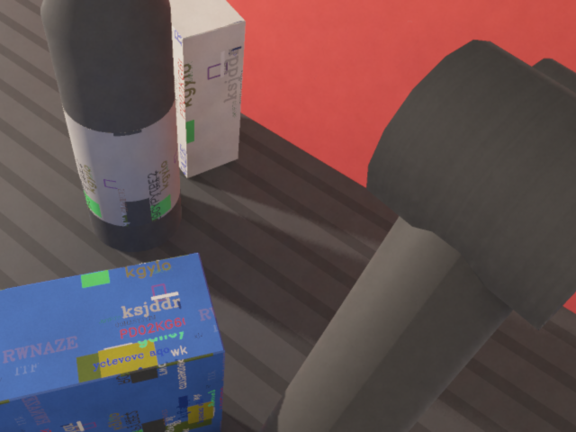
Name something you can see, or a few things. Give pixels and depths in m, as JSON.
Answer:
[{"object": "box", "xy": [207, 82], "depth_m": 0.555}]

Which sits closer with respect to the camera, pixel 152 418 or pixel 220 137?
pixel 152 418

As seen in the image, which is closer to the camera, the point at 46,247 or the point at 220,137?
the point at 46,247

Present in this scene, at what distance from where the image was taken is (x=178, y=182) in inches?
21.97

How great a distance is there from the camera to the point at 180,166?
2.107 feet

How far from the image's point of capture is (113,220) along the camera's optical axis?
1.767 ft

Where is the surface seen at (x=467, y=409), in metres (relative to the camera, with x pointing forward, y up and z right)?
(0.513, -0.161, 0.149)

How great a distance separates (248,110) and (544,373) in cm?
63.9

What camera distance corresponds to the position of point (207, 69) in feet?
1.785

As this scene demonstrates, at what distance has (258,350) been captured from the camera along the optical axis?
526 millimetres

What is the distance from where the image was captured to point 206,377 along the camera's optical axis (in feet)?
1.041

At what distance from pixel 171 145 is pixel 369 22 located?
37.7 centimetres

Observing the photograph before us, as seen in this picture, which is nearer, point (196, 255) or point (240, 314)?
point (196, 255)

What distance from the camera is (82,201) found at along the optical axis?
1.987ft

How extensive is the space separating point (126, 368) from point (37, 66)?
55.1 centimetres

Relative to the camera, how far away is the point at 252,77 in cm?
96.4

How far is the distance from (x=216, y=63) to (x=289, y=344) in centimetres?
25.6

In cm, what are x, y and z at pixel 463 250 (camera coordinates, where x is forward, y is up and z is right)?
(21.3, -1.2, 6.1)
